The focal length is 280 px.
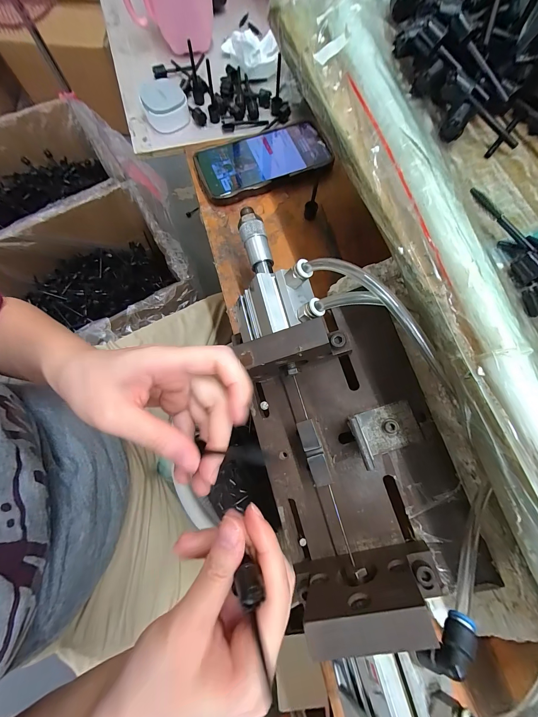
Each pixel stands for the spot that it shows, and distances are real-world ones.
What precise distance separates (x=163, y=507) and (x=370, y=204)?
44.7 cm

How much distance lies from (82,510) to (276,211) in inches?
15.48

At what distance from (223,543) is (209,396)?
82 millimetres

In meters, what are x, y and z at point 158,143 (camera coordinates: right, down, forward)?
(-0.143, -0.280, 0.361)

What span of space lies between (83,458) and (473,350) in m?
0.38

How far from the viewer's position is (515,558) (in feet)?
0.69

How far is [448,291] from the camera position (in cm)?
16.0

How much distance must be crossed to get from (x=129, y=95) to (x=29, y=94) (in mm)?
1313

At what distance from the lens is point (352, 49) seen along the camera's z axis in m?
0.20

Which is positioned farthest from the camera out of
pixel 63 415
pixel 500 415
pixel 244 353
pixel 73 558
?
pixel 63 415

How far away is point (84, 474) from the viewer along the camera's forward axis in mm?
303

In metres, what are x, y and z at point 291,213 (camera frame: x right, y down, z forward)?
(0.027, -0.176, 0.338)

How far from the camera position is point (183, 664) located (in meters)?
0.13

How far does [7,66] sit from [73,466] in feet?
5.33

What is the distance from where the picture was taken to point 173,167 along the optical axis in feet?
3.55

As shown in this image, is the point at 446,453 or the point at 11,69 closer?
the point at 446,453

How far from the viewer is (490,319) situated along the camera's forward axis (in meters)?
0.14

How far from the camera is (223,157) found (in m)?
0.34

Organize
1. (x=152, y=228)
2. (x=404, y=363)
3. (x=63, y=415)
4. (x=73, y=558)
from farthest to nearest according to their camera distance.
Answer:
(x=152, y=228) > (x=63, y=415) > (x=73, y=558) > (x=404, y=363)

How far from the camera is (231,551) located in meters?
0.15

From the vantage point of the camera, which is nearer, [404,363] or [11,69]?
[404,363]

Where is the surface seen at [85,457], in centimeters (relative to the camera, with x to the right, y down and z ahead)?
(-20.6, 11.1, 31.1)

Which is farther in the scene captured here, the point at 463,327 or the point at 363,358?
the point at 363,358
